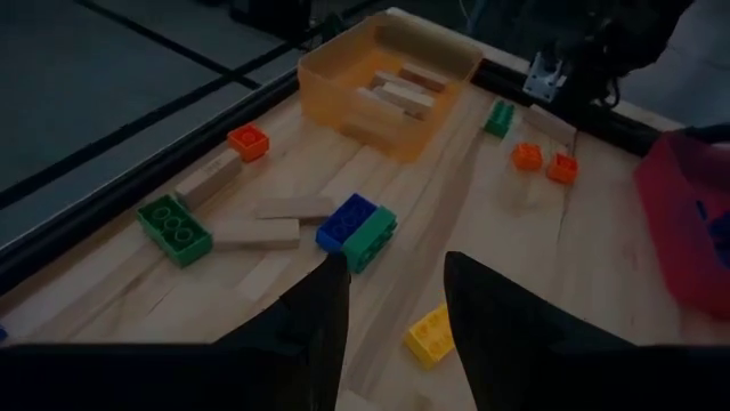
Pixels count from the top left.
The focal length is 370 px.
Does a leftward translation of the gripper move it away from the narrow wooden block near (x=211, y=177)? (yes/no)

No.

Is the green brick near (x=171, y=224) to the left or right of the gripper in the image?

Left.

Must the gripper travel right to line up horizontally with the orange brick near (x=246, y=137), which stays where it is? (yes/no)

No.

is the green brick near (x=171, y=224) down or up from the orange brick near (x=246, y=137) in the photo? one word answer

Down.

